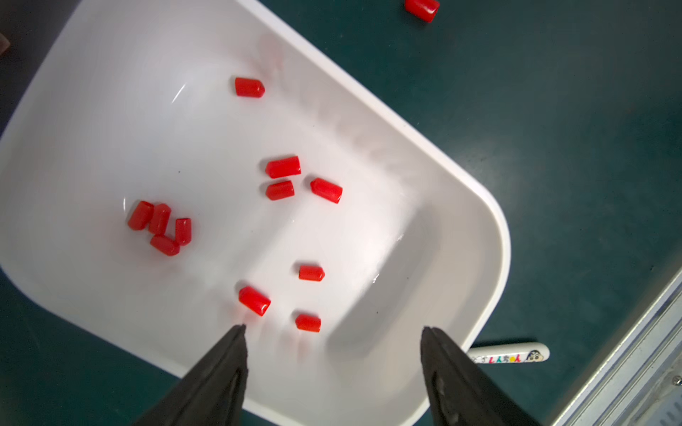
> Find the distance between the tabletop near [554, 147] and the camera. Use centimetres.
approximately 20.2 cm
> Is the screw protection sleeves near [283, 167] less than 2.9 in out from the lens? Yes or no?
no
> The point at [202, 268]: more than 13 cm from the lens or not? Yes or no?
yes
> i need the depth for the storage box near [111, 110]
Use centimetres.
approximately 14.6 cm
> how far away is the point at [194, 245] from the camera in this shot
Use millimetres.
approximately 173 mm
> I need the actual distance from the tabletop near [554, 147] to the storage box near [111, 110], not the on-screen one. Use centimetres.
approximately 32.8 cm
